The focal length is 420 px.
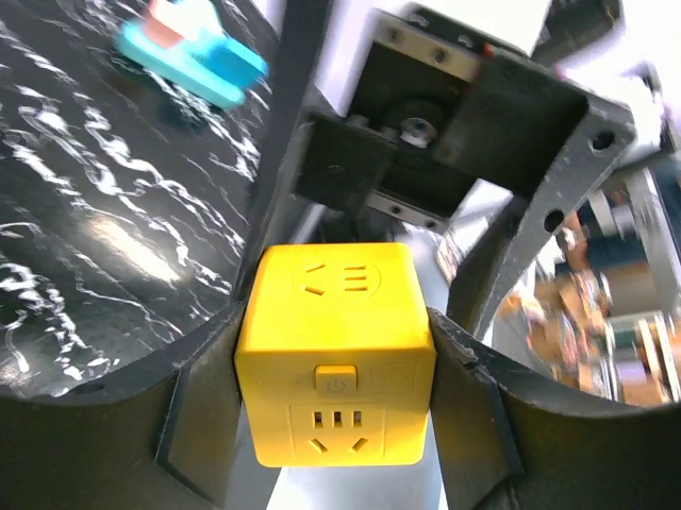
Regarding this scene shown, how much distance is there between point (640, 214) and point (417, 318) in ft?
3.290

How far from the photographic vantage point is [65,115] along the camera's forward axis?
40.9cm

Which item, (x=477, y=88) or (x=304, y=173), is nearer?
(x=477, y=88)

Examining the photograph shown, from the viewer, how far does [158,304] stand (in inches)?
16.90

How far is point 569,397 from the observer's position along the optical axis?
0.068 metres

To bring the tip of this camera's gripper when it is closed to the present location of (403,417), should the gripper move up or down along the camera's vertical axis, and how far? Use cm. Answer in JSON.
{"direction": "down", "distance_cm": 3.0}

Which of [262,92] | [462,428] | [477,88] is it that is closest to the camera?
[462,428]

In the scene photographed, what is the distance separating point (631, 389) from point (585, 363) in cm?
39.7

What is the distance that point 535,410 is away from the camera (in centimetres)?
6.2

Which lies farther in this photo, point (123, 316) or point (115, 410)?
point (123, 316)

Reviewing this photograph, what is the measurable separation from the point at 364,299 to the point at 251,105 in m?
0.555

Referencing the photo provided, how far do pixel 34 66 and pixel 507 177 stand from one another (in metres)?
0.457

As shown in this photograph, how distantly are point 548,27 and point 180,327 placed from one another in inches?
16.10

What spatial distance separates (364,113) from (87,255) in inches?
13.08

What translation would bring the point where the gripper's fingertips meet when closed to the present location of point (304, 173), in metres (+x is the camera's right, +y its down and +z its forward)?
(-0.016, -0.061, 0.052)

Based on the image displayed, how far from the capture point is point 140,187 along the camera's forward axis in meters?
0.449

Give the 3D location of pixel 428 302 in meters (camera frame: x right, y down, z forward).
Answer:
(0.170, 0.086, 0.819)

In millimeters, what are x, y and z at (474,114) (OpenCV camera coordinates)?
(53, -58, 165)

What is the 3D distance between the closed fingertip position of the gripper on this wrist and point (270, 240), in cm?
4.4

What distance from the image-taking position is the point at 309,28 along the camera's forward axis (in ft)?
0.476

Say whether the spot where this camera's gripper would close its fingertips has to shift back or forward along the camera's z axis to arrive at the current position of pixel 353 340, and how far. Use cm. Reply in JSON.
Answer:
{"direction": "back", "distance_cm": 3.2}

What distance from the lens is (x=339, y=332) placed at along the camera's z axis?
0.120 meters

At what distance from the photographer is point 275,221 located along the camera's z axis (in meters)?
0.166

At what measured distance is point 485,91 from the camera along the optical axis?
15.8 centimetres

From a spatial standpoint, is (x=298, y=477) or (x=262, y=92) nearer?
(x=298, y=477)

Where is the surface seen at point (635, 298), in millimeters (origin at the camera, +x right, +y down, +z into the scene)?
(2959, 395, 4135)

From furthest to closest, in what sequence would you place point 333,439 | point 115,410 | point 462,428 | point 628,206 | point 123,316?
point 628,206 → point 123,316 → point 333,439 → point 462,428 → point 115,410
